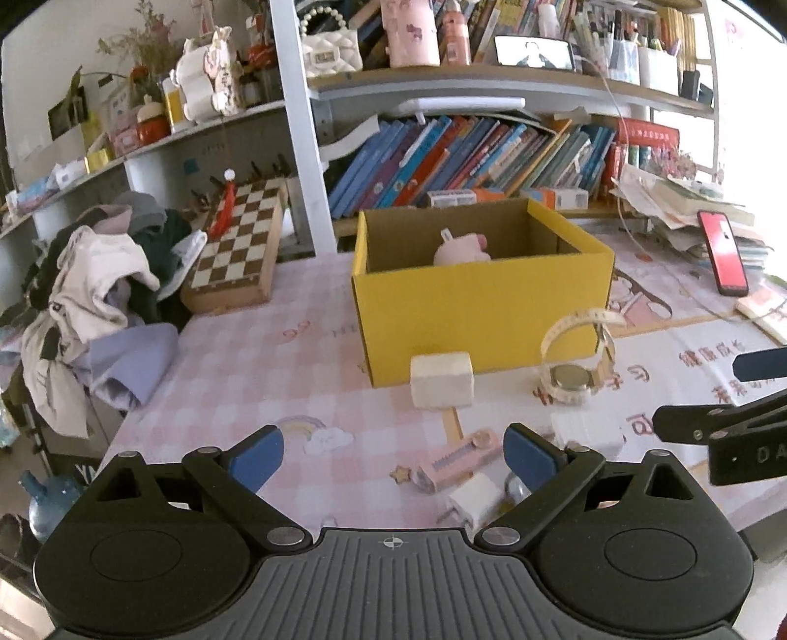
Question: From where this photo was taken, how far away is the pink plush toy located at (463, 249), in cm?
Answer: 43.5cm

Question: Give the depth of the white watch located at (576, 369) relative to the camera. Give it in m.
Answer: 0.316m

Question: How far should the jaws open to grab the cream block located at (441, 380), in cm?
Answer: 5.4cm

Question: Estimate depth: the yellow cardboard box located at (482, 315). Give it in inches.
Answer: 12.3in

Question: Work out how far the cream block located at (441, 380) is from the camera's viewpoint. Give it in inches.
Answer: 12.0in

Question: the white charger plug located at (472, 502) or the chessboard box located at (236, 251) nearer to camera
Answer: the white charger plug

